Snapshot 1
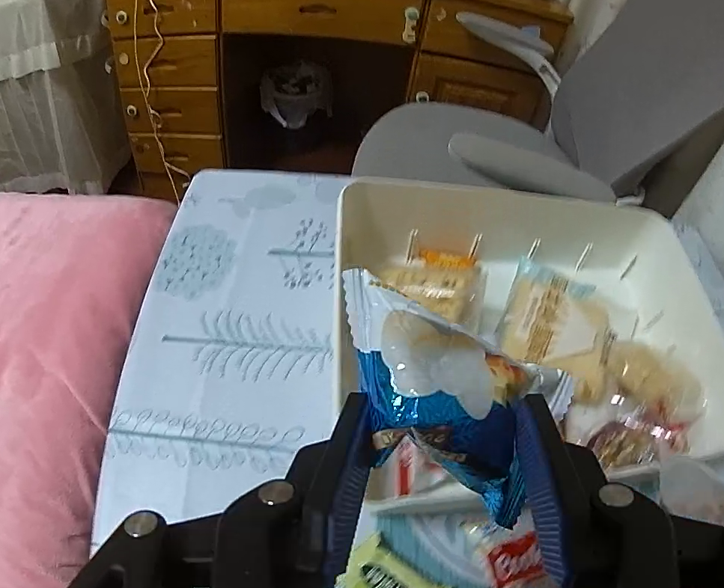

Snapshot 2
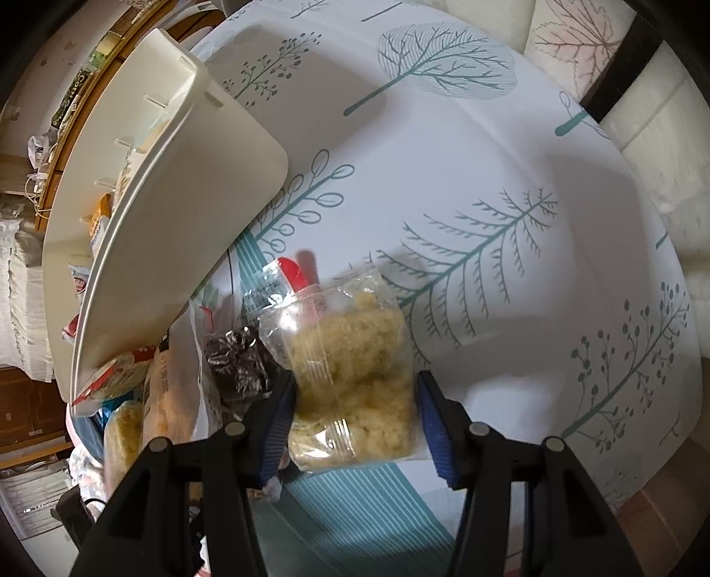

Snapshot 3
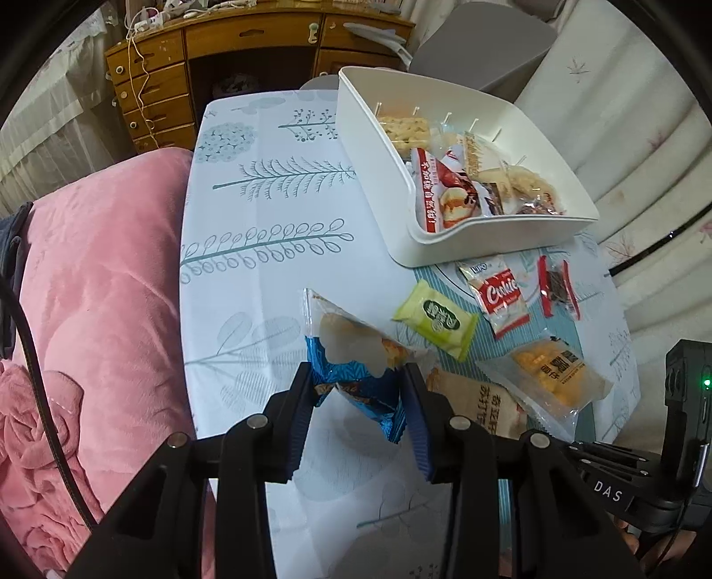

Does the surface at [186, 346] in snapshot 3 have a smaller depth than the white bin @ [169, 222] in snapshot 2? no
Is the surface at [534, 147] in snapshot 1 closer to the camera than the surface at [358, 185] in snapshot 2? no
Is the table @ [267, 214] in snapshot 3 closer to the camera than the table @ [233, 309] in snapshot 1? yes
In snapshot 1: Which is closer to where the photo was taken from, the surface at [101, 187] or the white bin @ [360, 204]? the white bin @ [360, 204]
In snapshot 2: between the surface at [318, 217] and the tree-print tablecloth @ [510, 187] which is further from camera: the surface at [318, 217]
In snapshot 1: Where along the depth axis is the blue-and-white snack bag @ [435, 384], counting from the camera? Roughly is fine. approximately 109 millimeters
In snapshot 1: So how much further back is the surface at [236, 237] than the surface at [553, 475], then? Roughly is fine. approximately 358 millimeters
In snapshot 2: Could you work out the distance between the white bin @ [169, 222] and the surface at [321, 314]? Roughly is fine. approximately 83 millimeters
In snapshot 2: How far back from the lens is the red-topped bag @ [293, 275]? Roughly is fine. approximately 139 millimeters
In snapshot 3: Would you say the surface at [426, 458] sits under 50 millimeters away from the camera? no
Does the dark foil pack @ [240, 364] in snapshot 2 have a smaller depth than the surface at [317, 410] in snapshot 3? yes
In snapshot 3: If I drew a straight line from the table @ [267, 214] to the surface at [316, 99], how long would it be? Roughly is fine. approximately 242 millimeters
